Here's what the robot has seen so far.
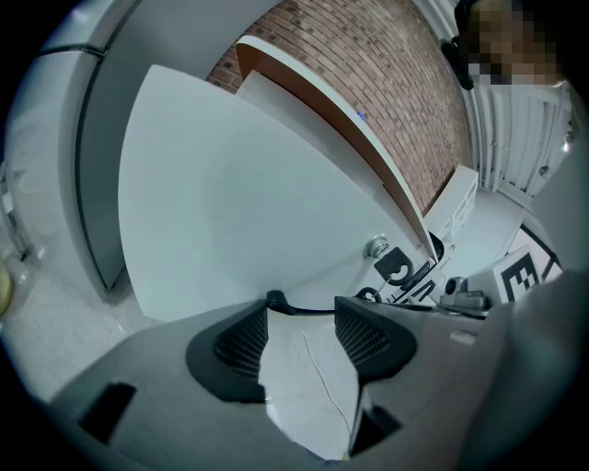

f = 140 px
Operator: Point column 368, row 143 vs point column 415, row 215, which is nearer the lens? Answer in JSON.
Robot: {"estimate": "point column 368, row 143"}
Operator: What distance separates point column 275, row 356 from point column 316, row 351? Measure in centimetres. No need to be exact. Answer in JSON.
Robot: {"estimate_cm": 22}
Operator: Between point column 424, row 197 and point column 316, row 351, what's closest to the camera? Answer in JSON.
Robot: {"estimate": "point column 316, row 351"}
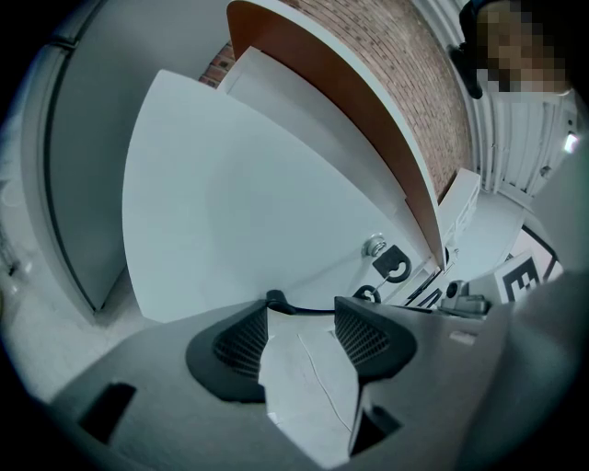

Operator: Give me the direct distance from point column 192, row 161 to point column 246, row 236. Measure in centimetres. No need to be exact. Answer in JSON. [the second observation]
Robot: {"estimate_cm": 11}
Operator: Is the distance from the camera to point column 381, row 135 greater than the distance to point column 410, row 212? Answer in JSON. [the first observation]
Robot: {"estimate": true}
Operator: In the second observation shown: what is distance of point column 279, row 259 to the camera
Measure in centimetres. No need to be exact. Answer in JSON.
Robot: {"estimate_cm": 18}
